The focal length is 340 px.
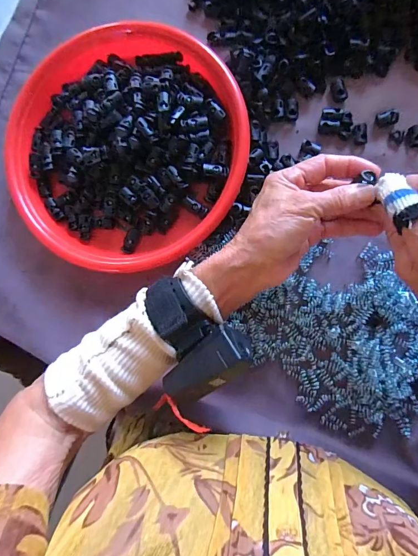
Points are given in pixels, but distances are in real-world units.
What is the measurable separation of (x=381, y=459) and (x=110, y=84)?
0.456 metres

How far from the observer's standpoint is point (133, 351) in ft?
0.880

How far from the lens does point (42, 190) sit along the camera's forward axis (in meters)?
0.377

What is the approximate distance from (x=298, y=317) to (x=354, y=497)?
146 millimetres

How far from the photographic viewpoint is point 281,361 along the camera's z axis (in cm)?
34.5

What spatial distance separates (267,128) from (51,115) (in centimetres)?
24.1

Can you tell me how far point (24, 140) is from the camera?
1.204ft

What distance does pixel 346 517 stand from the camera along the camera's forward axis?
236 millimetres

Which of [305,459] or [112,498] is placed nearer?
[112,498]

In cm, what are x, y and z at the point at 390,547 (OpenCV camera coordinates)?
(11.0, 16.2, 21.6)

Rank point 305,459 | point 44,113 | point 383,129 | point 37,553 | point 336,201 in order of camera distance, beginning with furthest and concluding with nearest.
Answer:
1. point 44,113
2. point 383,129
3. point 305,459
4. point 336,201
5. point 37,553

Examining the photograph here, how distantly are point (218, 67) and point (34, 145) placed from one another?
220 millimetres

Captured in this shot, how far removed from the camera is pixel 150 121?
0.323 metres

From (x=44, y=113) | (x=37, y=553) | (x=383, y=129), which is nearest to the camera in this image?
(x=37, y=553)

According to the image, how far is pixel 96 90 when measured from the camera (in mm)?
340

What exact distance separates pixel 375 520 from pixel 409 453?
0.125 meters

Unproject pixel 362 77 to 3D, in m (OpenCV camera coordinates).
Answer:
(0.156, -0.204, 0.321)

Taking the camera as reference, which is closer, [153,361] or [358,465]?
[153,361]

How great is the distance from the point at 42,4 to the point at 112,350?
15.73 inches

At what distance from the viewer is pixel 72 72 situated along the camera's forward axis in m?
0.361

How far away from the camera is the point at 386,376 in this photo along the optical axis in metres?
0.322

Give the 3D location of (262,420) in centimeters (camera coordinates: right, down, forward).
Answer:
(5.3, 13.8, 34.5)

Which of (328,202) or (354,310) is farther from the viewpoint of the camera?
(354,310)
